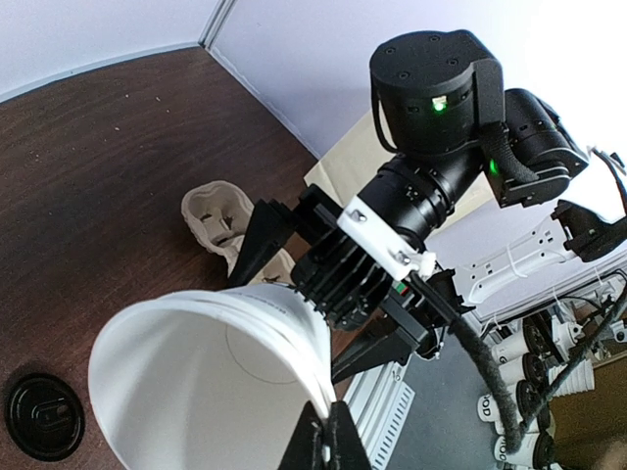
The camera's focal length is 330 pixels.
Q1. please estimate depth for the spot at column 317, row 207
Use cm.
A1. approximately 19.8 centimeters

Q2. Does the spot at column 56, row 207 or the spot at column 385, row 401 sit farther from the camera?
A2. the spot at column 385, row 401

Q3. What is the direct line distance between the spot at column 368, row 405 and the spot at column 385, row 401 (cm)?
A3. approximately 3.7 centimeters

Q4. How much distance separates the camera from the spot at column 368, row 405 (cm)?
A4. approximately 46.9 centimeters

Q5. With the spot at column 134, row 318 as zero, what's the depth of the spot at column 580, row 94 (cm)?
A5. approximately 33.5 centimeters

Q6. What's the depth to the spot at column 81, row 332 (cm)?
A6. approximately 29.1 centimeters

